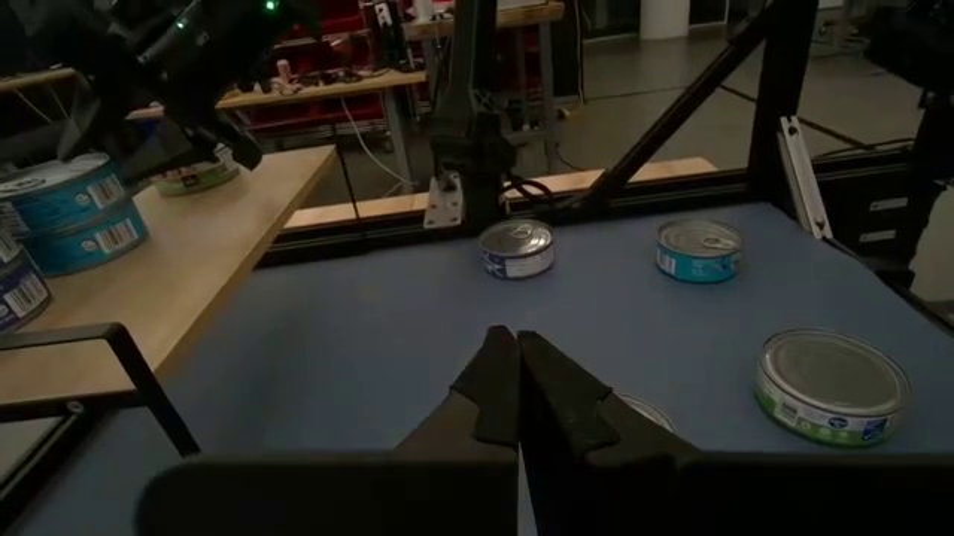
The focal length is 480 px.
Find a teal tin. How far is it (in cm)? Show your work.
Pixel: (70, 250)
Endpoints: (81, 225), (96, 266)
Size in the image = sqrt((96 - 81)^2 + (266 - 225)^2) = 44 px
Real size: about 3.1 cm
Distance from the camera = focal length * real size / size in the image = 480 * 3.1 / 44 = 33.8 cm
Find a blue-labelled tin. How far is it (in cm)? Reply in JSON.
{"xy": [701, 244], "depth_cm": 48.8}
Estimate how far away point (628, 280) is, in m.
0.508
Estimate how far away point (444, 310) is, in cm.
50.5
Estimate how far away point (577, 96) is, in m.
4.034
